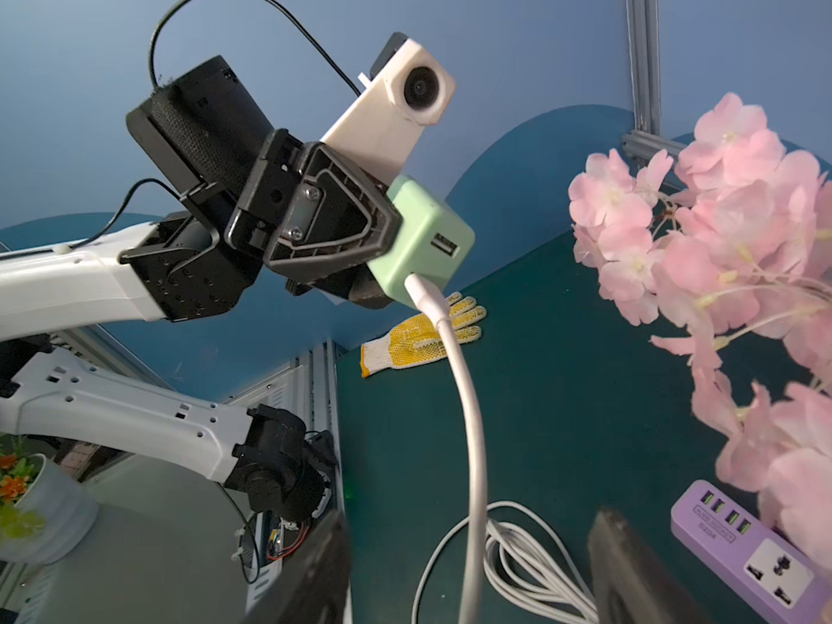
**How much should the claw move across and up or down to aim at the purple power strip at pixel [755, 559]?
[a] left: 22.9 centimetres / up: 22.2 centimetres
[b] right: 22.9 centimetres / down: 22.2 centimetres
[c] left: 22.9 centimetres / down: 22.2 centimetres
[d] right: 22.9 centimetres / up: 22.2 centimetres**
b

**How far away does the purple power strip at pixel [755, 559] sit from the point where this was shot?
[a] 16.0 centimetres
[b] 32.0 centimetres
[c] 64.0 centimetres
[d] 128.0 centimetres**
b

